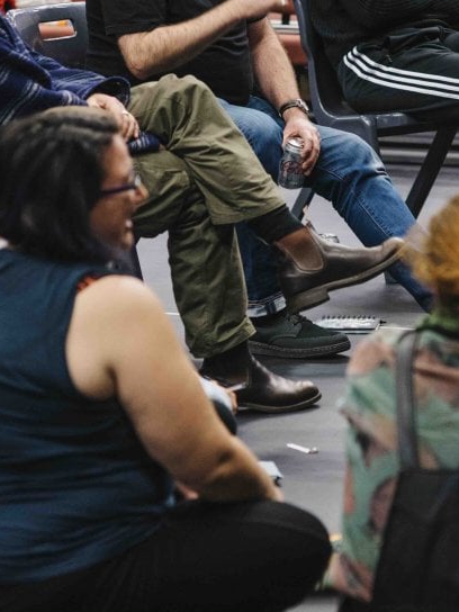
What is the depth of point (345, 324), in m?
5.877
